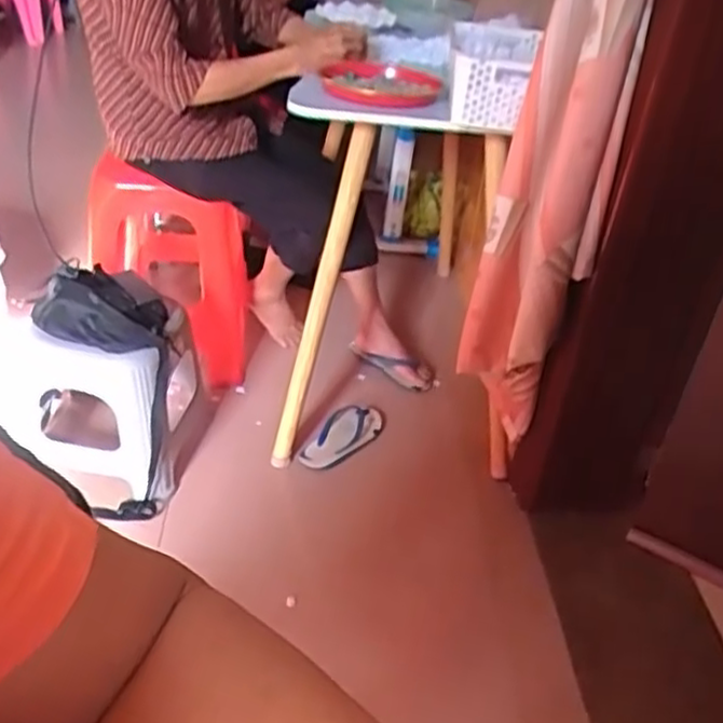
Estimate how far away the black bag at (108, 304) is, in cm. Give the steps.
Opposite edges: (33, 307), (166, 343)
True size ~ 24.2 cm
Apparent size = sqrt((166 - 33)**2 + (343 - 307)**2) = 138 px
Focal length ~ 760 px
Depth = focal length * true size / apparent size = 760 * 24.2 / 138 = 133.3 cm
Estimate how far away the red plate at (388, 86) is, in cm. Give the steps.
Opposite edges: (320, 74), (440, 93)
True size ~ 20.8 cm
Apparent size = sqrt((440 - 320)**2 + (93 - 74)**2) = 121 px
Depth = focal length * true size / apparent size = 760 * 20.8 / 121 = 130.6 cm
